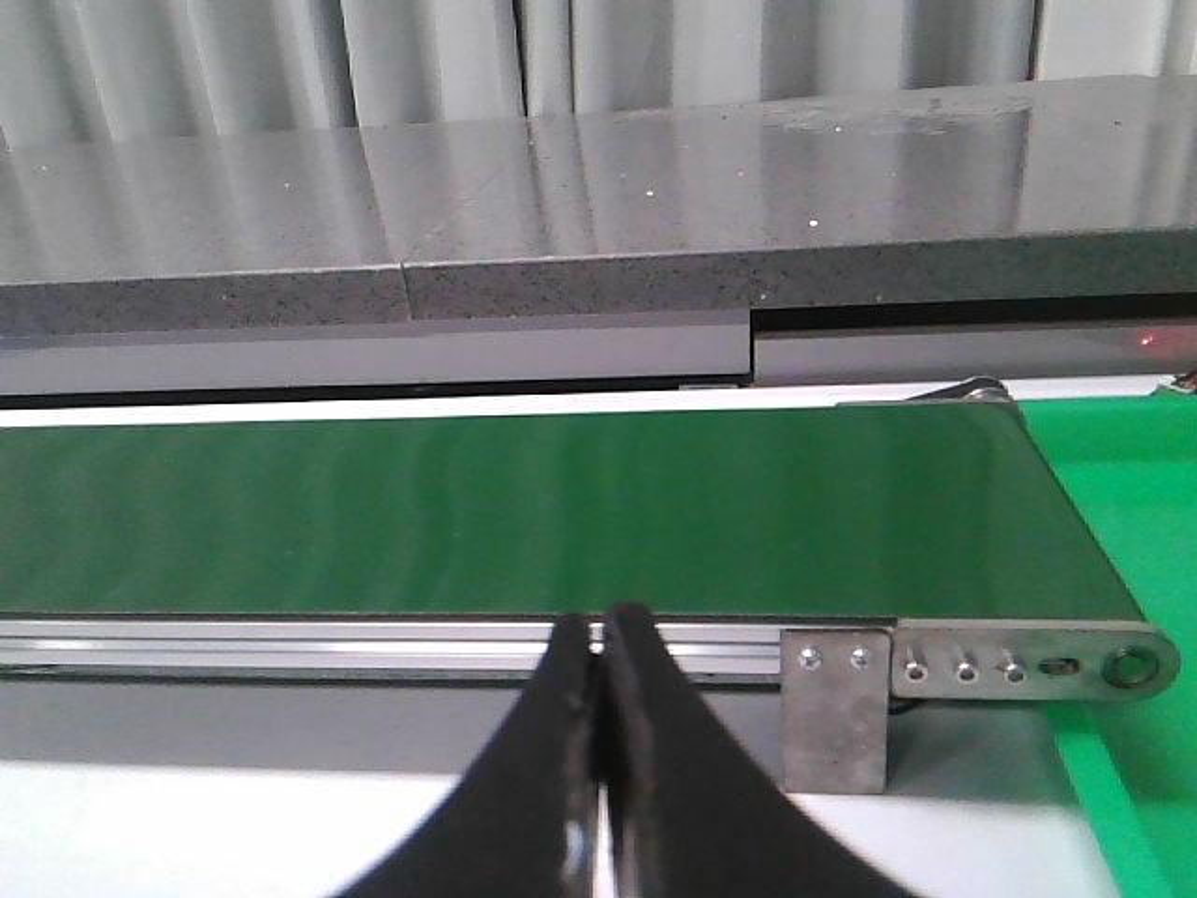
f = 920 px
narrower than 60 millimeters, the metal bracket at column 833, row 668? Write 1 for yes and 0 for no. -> 1
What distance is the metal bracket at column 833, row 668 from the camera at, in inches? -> 11.5
